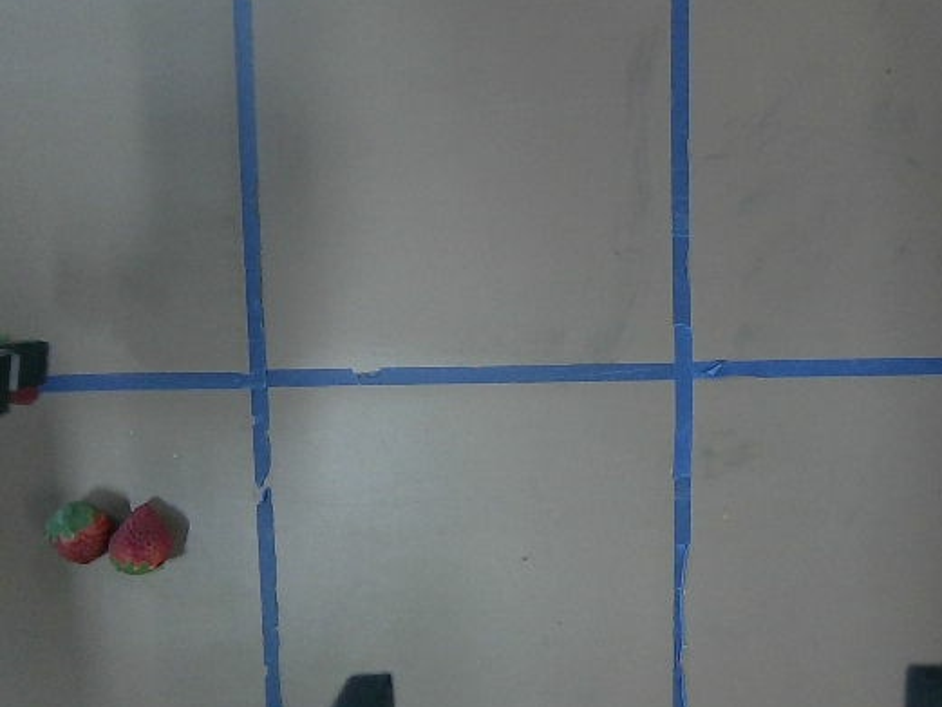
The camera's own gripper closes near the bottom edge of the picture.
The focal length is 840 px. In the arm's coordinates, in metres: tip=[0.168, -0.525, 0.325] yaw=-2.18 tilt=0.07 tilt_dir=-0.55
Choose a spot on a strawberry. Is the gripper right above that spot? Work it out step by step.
Strawberry: pixel (78, 530)
Where the gripper would land: (611, 469)
Gap right in the picture ≈ -0.294 m
Gap up in the picture ≈ -0.024 m
Picture right, in the arm's axes = (cos(yaw), sin(yaw)) = (cos(-2.18), sin(-2.18)) = (-0.572, -0.820)
Picture up, in the arm's axes = (-sin(yaw), cos(yaw)) = (0.820, -0.572)
Move = gap right × picture right + gap up × picture up = -0.294 × (-0.572, -0.820) + (-0.024) × (0.820, -0.572) = (0.148, 0.255) m
New position = tip + move = (0.168, -0.525) + (0.148, 0.255) = (0.316, -0.270) m
Length of the move = √(0.148² + 0.255²) = 0.295 m
Lined up (within 0.02 m)? 0.295 ≥ 0.02, so no
